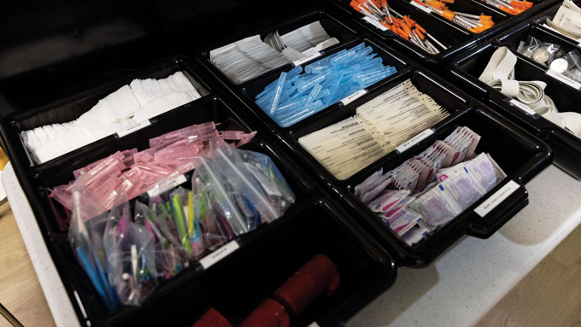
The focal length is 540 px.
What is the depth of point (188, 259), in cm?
60.9
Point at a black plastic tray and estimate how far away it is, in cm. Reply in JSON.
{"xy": [461, 112], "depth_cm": 78.3}
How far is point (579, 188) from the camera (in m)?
0.79
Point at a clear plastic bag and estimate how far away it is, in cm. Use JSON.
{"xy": [90, 248], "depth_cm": 59.1}
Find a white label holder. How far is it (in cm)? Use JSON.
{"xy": [496, 198], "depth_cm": 67.0}
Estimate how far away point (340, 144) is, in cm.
76.1
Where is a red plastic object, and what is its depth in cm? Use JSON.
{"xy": [308, 284], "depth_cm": 63.5}
